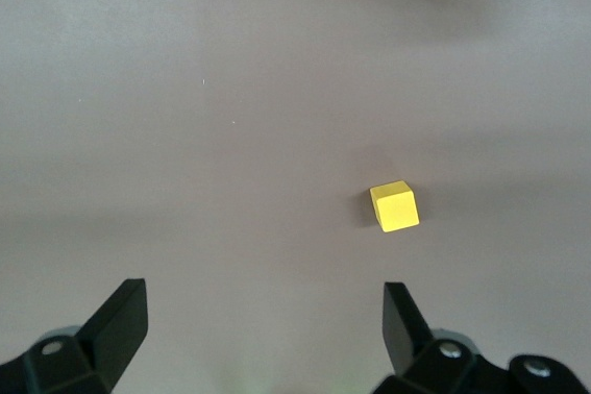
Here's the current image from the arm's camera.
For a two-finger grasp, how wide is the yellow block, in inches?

Roughly 2.1 inches

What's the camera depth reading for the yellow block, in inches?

Roughly 20.9 inches

